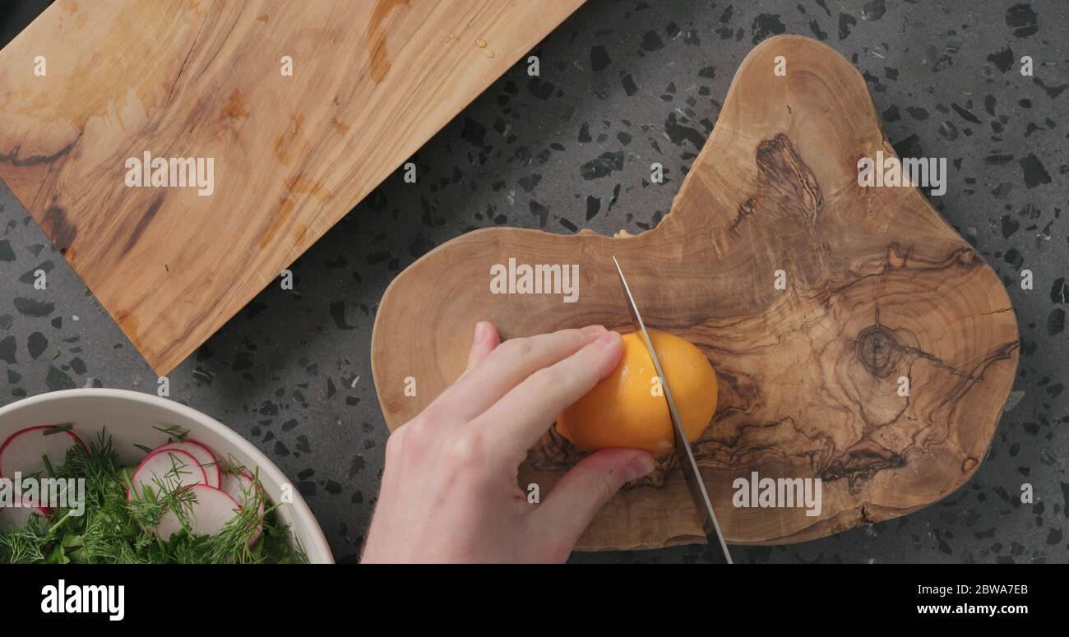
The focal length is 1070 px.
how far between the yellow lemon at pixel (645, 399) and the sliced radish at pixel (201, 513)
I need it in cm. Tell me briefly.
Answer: About 23.1 cm.
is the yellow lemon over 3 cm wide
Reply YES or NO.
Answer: YES
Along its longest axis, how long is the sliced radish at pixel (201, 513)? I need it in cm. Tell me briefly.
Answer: I'd guess 4.3 cm.
